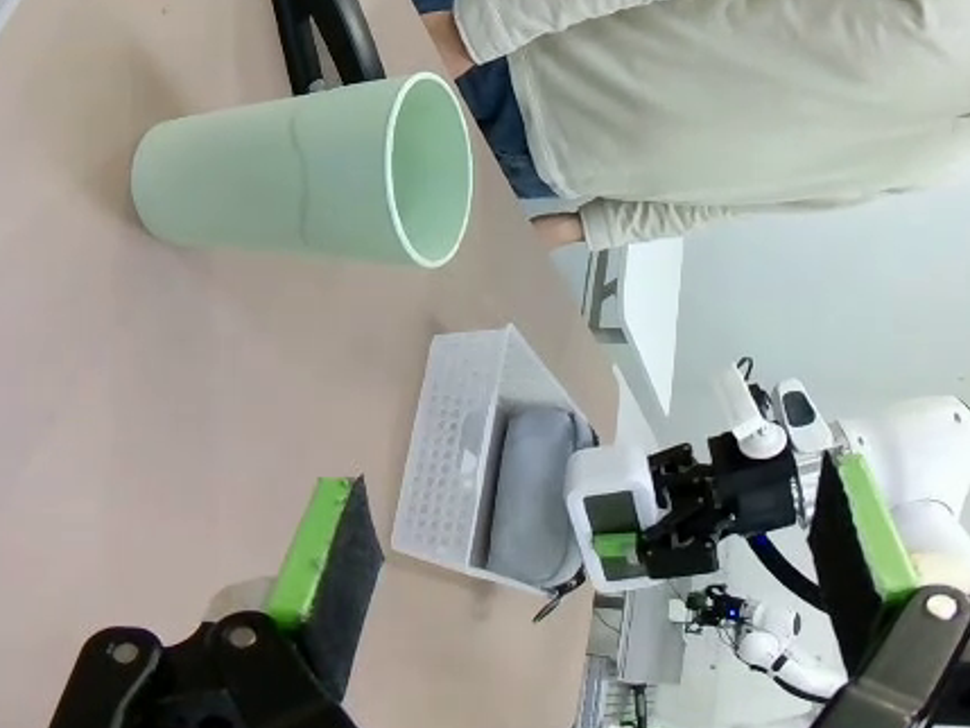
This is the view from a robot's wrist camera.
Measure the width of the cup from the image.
My estimate is 7.2 cm.
